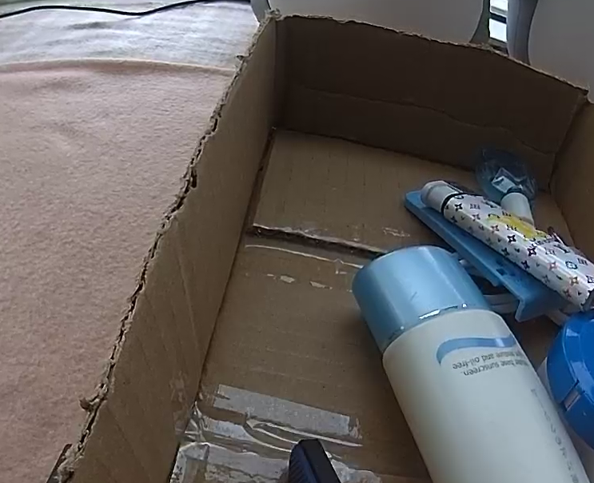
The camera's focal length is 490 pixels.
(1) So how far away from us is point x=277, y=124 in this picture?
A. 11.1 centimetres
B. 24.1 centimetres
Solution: B
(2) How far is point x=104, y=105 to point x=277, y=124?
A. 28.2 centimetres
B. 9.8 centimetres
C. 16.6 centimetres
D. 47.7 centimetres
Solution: B
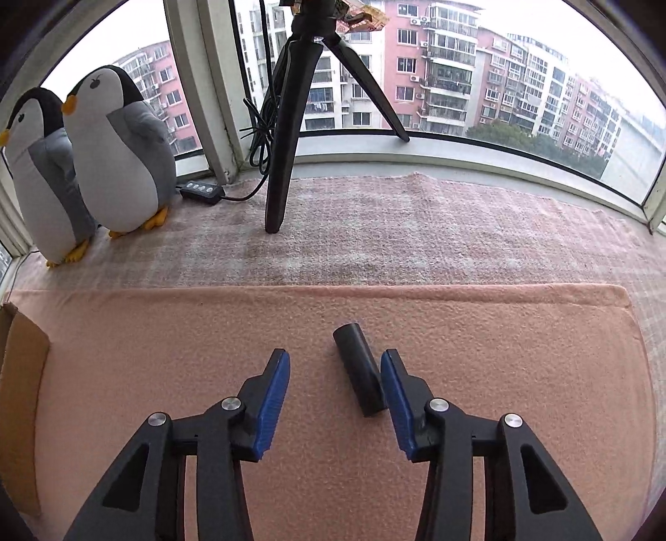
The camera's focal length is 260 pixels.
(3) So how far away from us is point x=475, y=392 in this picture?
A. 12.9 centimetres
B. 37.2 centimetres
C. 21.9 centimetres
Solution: A
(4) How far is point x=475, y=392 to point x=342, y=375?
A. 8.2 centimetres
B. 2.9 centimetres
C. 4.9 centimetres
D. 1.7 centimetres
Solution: A
